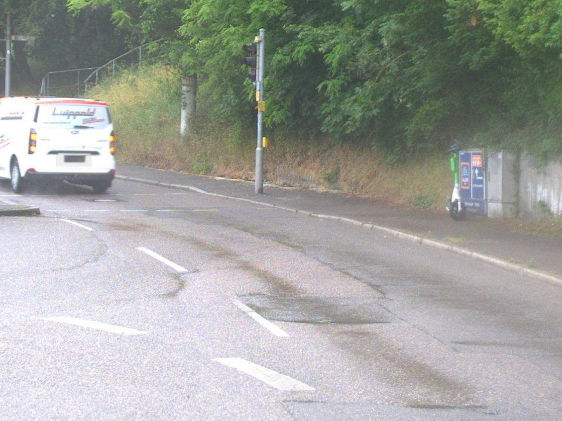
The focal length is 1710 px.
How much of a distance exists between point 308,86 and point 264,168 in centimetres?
385

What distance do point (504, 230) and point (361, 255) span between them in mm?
4479

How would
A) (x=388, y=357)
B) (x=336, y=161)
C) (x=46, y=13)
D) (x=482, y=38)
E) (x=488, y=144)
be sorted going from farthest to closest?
(x=46, y=13) → (x=336, y=161) → (x=488, y=144) → (x=482, y=38) → (x=388, y=357)

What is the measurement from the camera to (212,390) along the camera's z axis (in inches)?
429

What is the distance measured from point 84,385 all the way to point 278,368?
159 centimetres

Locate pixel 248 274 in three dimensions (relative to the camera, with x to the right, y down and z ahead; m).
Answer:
(-0.37, 0.71, 19.17)

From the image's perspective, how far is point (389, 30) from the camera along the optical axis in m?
32.3

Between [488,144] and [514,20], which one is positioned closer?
[514,20]

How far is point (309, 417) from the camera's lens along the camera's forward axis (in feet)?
32.7

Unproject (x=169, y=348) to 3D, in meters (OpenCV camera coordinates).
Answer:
(-0.85, 1.04, 12.96)

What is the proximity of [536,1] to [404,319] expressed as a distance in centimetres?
870

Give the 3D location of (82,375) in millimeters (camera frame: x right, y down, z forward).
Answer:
(-1355, 1118, 11642)

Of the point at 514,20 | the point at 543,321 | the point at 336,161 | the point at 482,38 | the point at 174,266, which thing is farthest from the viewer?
the point at 336,161

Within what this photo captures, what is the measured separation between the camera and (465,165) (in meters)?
30.8

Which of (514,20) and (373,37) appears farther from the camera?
(373,37)

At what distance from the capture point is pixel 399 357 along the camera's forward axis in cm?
1279

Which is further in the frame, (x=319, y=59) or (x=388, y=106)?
(x=319, y=59)

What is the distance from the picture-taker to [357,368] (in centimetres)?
1204

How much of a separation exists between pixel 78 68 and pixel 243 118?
13.9 meters

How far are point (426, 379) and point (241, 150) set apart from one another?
94.2 ft

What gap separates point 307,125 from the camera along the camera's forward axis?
3729 cm

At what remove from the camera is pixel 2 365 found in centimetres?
1202

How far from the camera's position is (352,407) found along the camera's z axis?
10.4 meters
